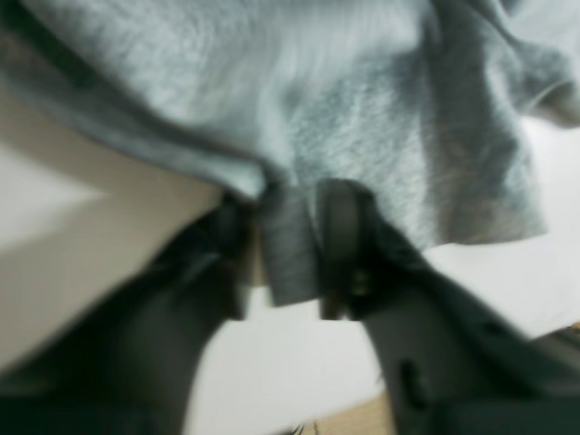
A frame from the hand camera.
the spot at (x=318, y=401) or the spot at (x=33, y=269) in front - The spot at (x=33, y=269)
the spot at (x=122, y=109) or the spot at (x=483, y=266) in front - The spot at (x=122, y=109)
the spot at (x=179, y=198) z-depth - 4.0 inches
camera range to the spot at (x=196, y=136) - 3.7 inches
